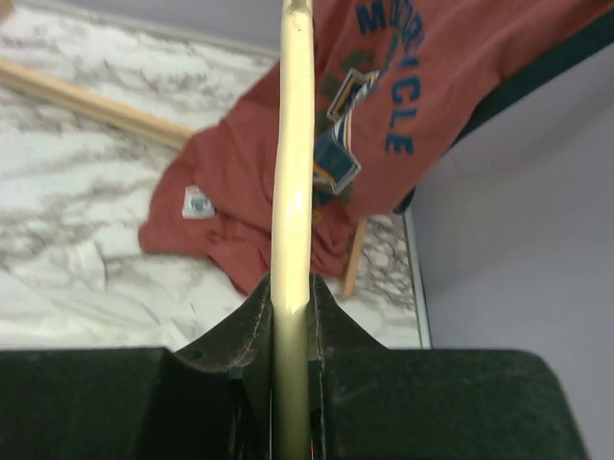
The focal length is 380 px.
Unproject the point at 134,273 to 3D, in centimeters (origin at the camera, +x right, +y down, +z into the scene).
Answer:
(-20.3, 4.8, 43.6)

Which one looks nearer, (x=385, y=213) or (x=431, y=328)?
(x=385, y=213)

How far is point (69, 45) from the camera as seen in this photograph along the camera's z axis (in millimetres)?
554

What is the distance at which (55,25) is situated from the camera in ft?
1.85

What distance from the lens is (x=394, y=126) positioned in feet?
0.98

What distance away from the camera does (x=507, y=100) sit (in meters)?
0.24

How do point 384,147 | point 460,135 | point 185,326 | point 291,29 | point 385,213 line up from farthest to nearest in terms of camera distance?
point 185,326, point 385,213, point 384,147, point 460,135, point 291,29

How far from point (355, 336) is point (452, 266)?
480 millimetres

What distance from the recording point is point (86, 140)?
0.49m

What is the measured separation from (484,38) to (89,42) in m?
0.58

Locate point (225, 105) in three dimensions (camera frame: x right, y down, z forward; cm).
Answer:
(-13.0, -19.6, 58.2)

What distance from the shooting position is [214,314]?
0.44 metres

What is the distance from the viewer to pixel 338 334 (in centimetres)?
8.5

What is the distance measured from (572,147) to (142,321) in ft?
1.56

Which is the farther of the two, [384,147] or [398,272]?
[398,272]

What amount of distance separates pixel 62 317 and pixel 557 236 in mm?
499

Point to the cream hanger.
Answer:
[291,172]

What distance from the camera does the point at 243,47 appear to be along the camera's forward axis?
65.1cm
